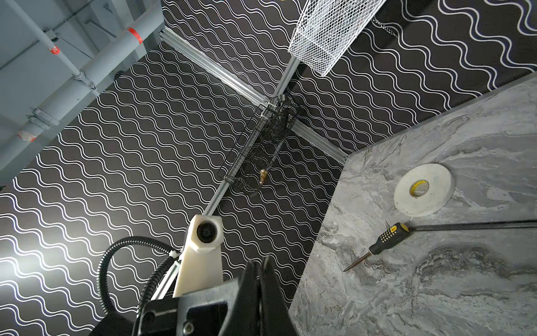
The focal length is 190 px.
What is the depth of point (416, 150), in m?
0.48
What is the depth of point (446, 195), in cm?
35.2
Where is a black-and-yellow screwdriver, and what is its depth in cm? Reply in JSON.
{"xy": [384, 241], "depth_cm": 40.2}
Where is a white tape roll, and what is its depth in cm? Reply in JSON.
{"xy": [423, 189], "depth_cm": 40.5}
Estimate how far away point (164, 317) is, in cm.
13.4
